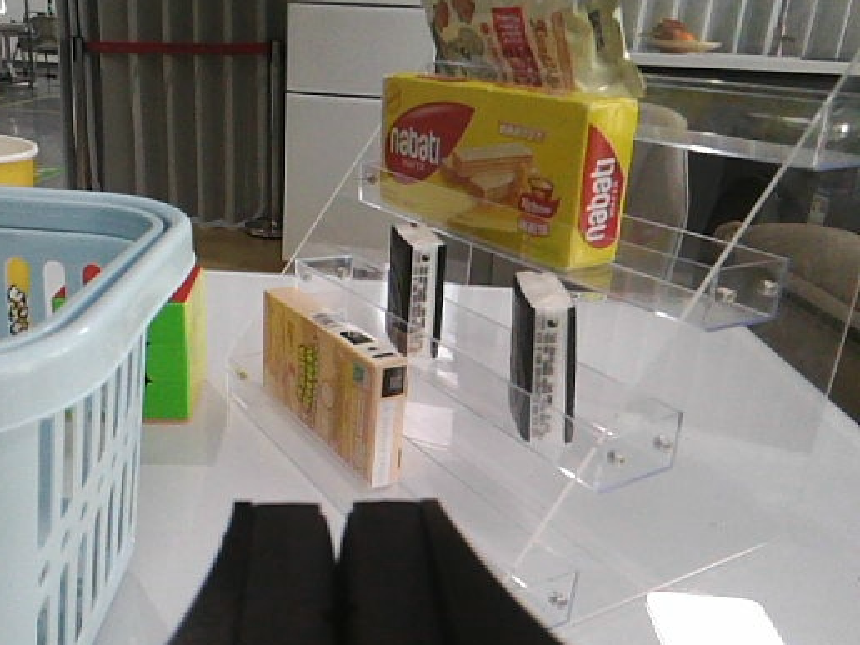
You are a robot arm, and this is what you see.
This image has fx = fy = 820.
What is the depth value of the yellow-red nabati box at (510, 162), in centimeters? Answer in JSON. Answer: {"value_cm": 47.9}
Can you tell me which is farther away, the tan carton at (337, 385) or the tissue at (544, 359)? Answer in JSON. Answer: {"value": "tan carton"}
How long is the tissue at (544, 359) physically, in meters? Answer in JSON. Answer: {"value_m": 0.084}
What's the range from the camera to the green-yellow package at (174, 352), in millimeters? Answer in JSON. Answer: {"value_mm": 563}
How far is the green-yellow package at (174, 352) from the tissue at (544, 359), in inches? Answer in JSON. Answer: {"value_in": 10.5}
